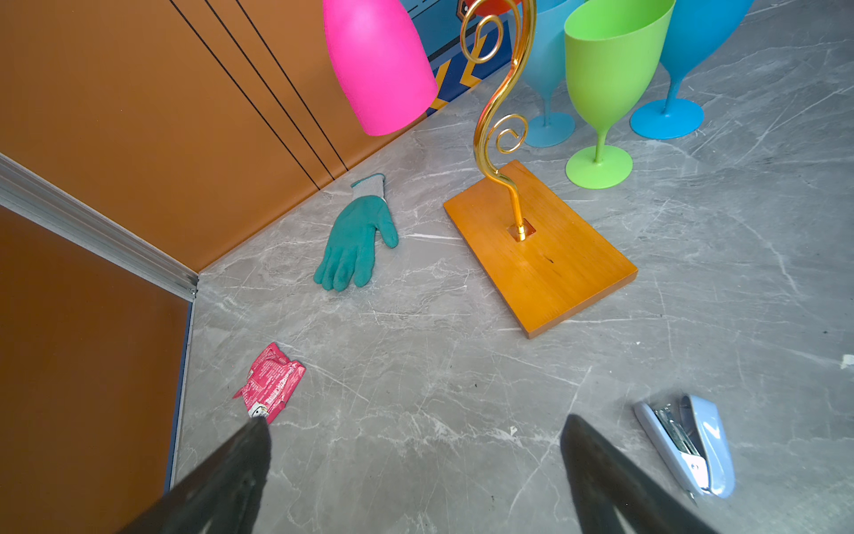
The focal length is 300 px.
If this image were displayed normally, would the blue stapler show up on the left or right half? -> Right.
After turning the image 90 degrees counterclockwise, is the blue stapler below or above the green glove? -> Above.
If paint floods the photo upward from the bottom, does the green glove stay clear of it longer than the red packet near [274, 377]? -> Yes.
If a perception system reported the red packet near [274, 377]'s side relative to the gripper in the camera view without error, which side would it report, left or right? -> Left.
Would the blue stapler need a longer hook than the red packet near [274, 377] to pull it in to the camera? -> No.
If I slice the image with a vertical cut through the gripper, which piece, left or right, would contain the green glove? -> Left.
